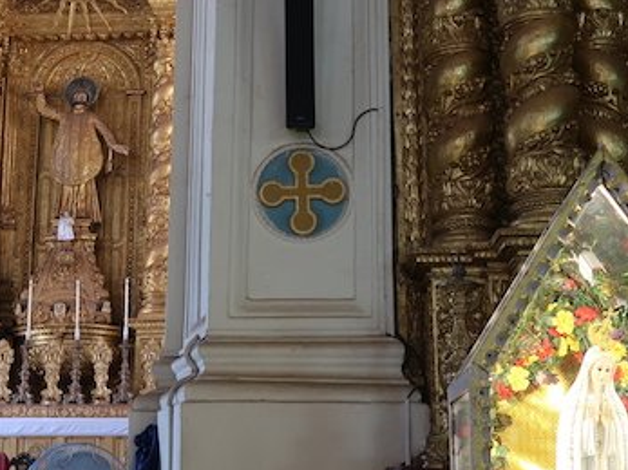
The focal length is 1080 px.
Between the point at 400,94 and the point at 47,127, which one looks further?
the point at 47,127

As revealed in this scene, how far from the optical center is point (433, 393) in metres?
3.67

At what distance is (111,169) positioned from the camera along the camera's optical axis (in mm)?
12575

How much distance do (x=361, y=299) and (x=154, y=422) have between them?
134cm

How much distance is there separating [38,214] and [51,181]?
1.36 ft

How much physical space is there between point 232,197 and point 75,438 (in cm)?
768

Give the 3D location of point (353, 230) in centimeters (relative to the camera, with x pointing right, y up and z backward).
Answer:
(14, 2, -385)

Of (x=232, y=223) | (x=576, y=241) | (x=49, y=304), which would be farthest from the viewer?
(x=49, y=304)

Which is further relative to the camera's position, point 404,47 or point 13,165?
point 13,165

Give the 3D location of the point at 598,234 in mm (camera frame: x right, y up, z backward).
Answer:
(738, 2, -2827)

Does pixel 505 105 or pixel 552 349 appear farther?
pixel 505 105

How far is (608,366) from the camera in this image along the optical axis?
2789 millimetres

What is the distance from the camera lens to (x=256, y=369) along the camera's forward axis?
11.9ft

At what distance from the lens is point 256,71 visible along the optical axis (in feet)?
13.0

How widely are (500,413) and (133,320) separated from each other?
31.0 ft

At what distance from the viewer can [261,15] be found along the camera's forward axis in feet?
13.2

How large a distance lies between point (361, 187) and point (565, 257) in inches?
47.9

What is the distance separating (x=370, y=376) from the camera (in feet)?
12.0

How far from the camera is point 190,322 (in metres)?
4.30

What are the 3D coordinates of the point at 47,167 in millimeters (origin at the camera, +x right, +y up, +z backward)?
(-3157, 805, -12667)

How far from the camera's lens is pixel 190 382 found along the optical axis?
3.61m

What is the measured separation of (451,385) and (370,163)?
1.22 m

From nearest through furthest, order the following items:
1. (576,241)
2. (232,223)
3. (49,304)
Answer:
(576,241) < (232,223) < (49,304)
